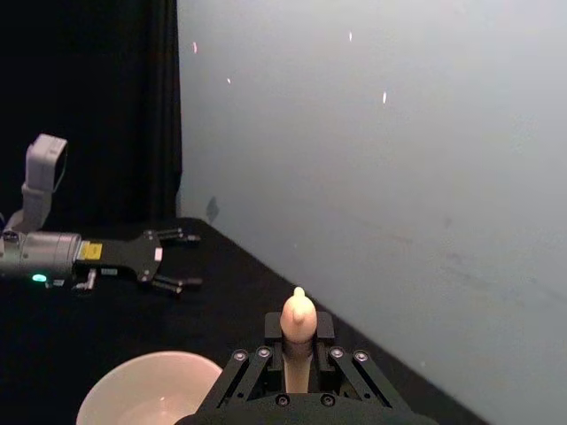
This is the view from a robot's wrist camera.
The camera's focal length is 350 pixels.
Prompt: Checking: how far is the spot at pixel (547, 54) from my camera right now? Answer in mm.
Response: Looks like 334 mm.

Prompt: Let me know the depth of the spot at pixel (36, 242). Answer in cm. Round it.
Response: Estimated at 39 cm.

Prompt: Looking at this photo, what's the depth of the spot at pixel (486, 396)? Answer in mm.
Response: Estimated at 418 mm.

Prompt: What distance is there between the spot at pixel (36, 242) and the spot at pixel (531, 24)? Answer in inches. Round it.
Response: Roughly 22 in.

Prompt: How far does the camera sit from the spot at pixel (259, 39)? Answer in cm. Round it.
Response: About 69 cm.

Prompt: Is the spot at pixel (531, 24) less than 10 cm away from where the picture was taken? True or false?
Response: False.

